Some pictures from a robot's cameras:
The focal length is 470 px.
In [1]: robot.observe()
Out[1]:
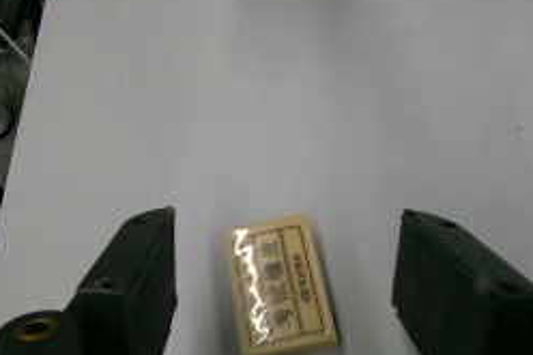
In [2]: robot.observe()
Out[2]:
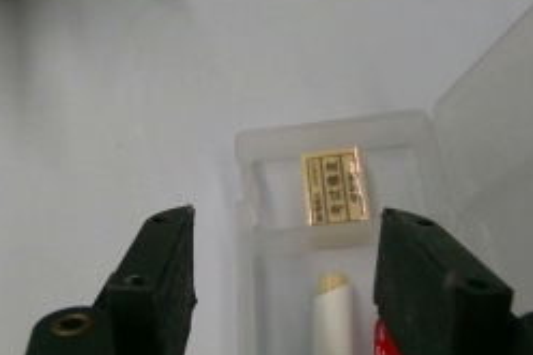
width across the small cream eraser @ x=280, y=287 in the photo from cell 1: 2.2 cm.
